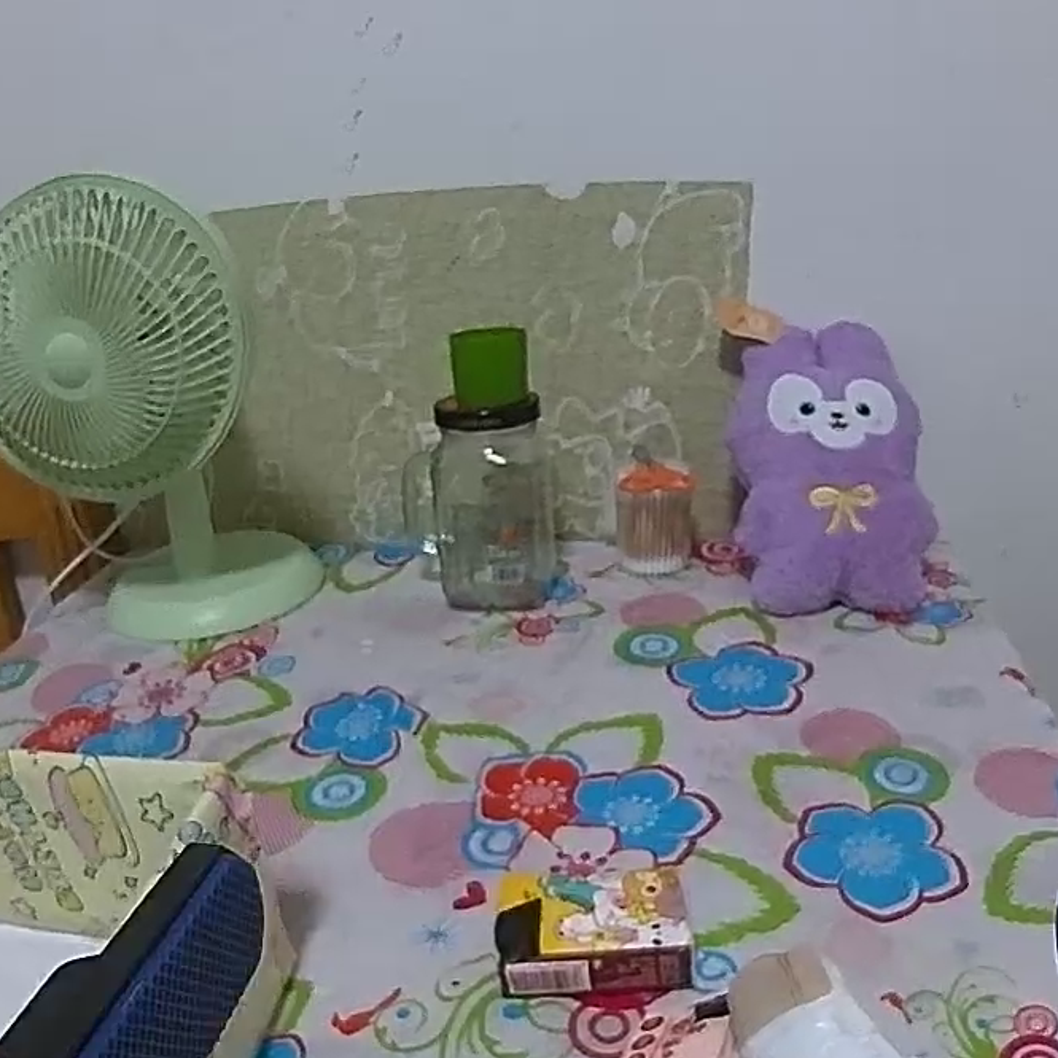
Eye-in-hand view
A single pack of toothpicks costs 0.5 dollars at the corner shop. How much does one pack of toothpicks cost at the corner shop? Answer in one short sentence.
One pack of toothpicks costs 0.5 dollars.
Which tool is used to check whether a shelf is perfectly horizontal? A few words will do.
A spirit level
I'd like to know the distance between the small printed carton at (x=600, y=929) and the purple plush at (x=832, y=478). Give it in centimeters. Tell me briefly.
38.2 cm or so.
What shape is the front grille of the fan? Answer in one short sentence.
The fan's front grille is round.
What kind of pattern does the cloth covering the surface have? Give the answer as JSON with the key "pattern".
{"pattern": "floral"}
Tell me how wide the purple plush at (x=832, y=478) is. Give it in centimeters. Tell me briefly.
12.3 cm or so.
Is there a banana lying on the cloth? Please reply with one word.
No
